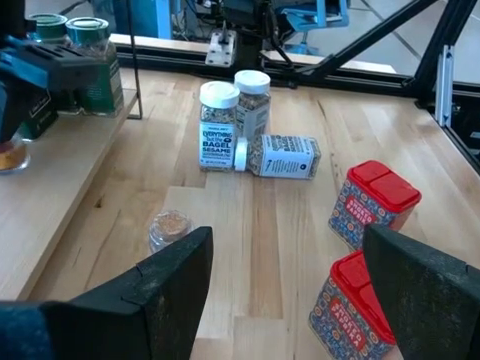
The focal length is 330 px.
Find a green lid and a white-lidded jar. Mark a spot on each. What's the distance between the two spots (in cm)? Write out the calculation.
Green lid: pixel (87, 29), depth ≈ 34.8 cm
White-lidded jar: pixel (251, 79), depth ≈ 40.1 cm
Difference across the image ≈ 18.1 cm
Depth difference = 40.1 - 34.8 = 5.3 cm
Straight-line distance = √(difference across the image² + depth difference²) = √(18.1² + 5.3²) = 18.9 cm
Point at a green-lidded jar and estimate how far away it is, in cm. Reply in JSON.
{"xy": [100, 98], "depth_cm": 39.7}
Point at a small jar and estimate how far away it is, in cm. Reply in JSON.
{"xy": [3, 158], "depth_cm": 30.6}
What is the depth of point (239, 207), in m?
0.38
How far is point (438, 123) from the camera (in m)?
0.61
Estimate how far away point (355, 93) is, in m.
0.66
